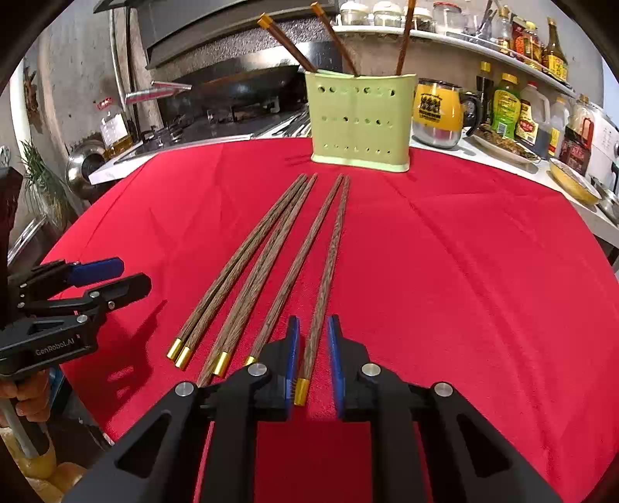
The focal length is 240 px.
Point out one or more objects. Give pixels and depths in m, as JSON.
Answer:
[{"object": "pale green perforated holder", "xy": [359, 124], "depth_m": 0.258}, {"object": "yellow kettle", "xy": [437, 112], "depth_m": 0.319}, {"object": "red cloth", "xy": [464, 271], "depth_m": 0.164}]

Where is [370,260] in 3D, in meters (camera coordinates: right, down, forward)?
(0.045, -0.003, 0.181)

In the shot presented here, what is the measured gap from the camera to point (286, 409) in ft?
0.206

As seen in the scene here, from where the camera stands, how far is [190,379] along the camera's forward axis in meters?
0.122

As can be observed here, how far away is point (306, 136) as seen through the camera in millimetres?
432

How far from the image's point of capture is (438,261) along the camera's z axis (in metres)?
0.174

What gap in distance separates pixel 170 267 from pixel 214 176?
189mm

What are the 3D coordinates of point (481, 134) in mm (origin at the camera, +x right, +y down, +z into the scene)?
(400, -309, 396)

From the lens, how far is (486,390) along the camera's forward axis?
99 mm

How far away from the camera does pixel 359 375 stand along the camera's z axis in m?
0.074

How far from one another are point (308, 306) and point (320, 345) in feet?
0.098

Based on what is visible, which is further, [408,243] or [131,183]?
[131,183]

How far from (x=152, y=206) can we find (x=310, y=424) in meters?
0.341

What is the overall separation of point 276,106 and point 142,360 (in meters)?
0.698

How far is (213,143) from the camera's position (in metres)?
0.466

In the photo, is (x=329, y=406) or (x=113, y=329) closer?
(x=329, y=406)

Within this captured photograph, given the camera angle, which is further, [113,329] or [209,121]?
[209,121]

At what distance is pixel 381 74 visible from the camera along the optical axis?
568mm
